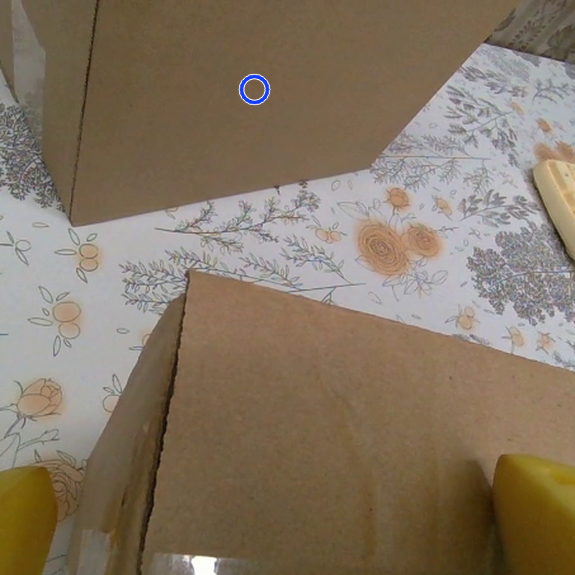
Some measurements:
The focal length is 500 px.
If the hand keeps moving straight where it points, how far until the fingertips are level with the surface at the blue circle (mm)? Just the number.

177

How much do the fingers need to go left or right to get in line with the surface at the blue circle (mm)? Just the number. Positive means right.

-4

